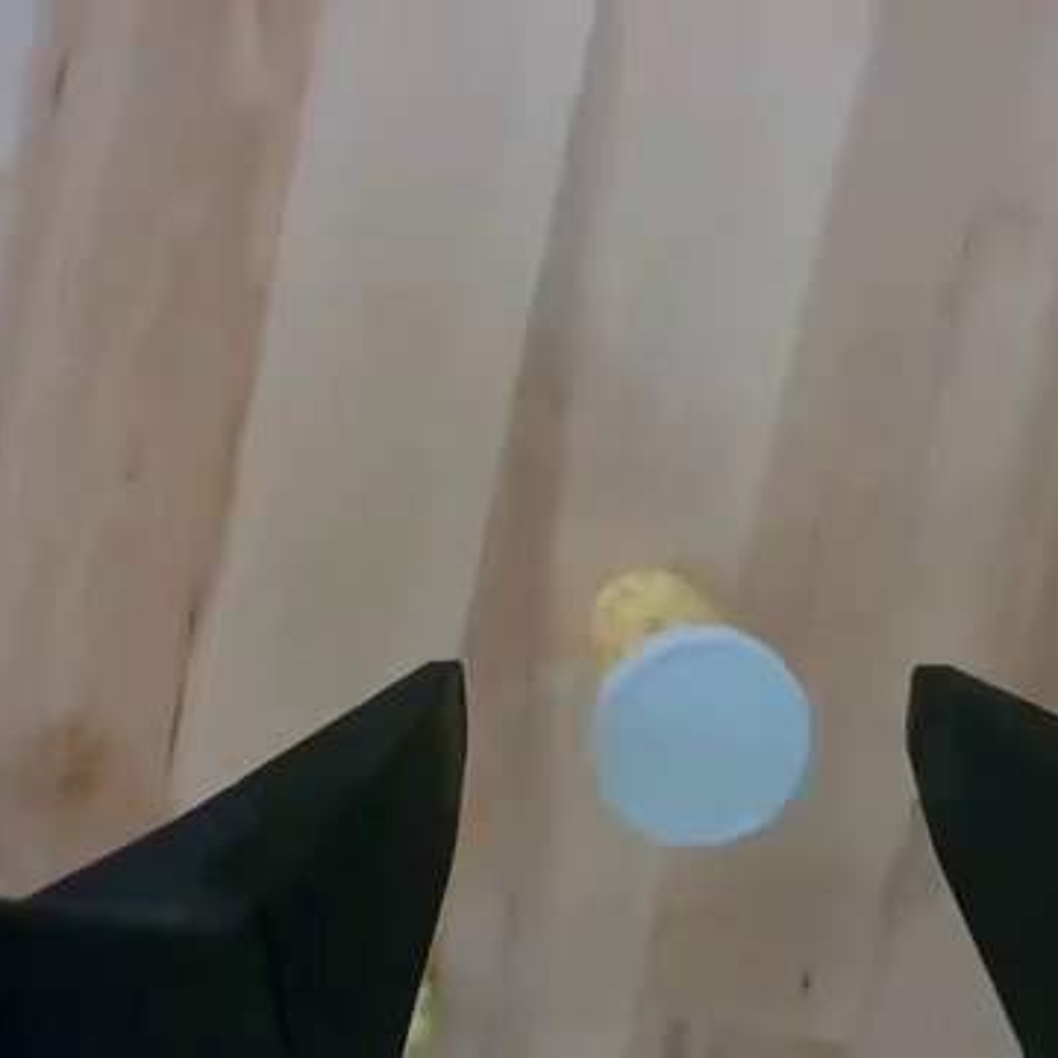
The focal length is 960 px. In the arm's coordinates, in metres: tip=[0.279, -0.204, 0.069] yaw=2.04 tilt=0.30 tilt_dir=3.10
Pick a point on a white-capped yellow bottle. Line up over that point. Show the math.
White-capped yellow bottle: at (703, 730)
Going straight down, the gripper lands at: (683, 693)
Gap right in the picture ≈ 0.002 m
Gap up in the picture ≈ -0.004 m
Picture right, in the arm's axes = (cos(yaw), sin(yaw)) = (cos(2.04), sin(2.04)) = (-0.452, 0.892)
Picture up, in the arm's axes = (-sin(yaw), cos(yaw)) = (-0.892, -0.452)
Move = gap right × picture right + gap up × picture up = 0.002 × (-0.452, 0.892) + (-0.004) × (-0.892, -0.452) = (0.003, 0.004) m
New position = tip + move = (0.279, -0.204) + (0.003, 0.004) = (0.282, -0.200) m
Distance to move = √(0.003² + 0.004²) = 0.005 m
Already lined up (within 0.02 m)? 0.005 < 0.02, so yes
